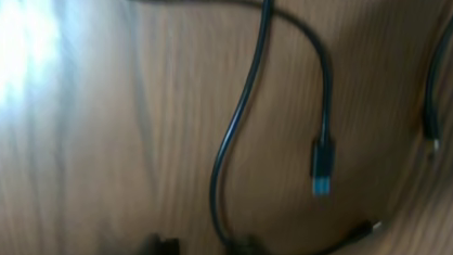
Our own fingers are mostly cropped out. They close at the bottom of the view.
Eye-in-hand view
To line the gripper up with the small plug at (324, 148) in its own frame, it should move 0.087 m to the right and 0.051 m down.
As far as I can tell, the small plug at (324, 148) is 0.252 m from the camera.
